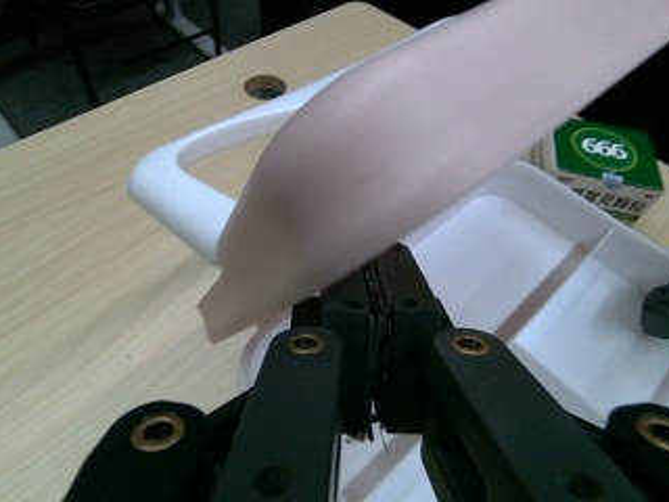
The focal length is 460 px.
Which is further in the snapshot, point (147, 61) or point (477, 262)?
point (147, 61)

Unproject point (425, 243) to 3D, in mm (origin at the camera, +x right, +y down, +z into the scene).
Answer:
(54, -4, 270)

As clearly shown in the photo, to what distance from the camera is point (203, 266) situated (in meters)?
0.37

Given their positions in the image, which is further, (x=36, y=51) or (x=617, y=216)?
(x=36, y=51)

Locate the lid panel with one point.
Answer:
(423, 134)

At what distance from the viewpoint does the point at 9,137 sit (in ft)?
4.16

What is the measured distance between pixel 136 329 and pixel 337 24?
49.3 centimetres

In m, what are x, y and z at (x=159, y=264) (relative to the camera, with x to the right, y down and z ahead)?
(-0.143, 0.011, 0.367)

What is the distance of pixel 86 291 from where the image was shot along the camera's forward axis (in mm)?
347

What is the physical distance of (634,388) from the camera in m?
0.23

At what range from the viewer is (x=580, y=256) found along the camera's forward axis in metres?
0.27

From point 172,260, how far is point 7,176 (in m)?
0.19

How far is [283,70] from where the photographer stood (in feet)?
1.79

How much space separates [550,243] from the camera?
0.912ft

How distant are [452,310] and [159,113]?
1.263ft

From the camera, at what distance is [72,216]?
0.39 meters

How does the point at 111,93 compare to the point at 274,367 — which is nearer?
the point at 274,367

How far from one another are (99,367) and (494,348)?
0.31m
